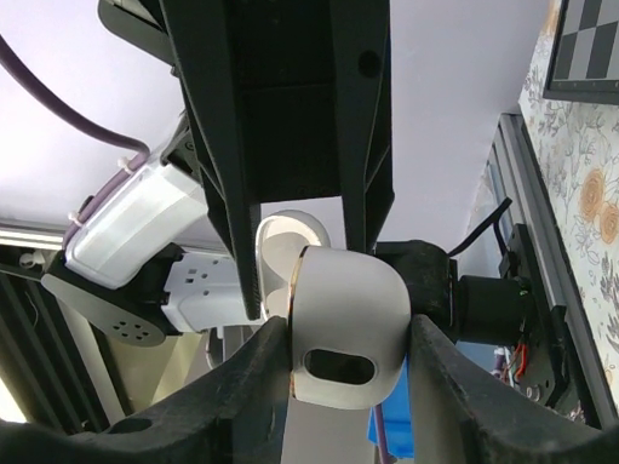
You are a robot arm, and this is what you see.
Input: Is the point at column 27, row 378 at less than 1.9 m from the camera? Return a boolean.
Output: False
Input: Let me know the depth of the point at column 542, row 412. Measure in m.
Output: ~0.074 m.
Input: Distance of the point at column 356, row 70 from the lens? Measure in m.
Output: ~0.178 m.
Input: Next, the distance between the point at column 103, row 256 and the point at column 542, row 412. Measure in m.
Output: ~0.419 m.
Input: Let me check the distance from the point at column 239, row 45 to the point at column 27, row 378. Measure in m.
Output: ~3.497 m.
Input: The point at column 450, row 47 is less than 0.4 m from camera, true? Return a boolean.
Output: False
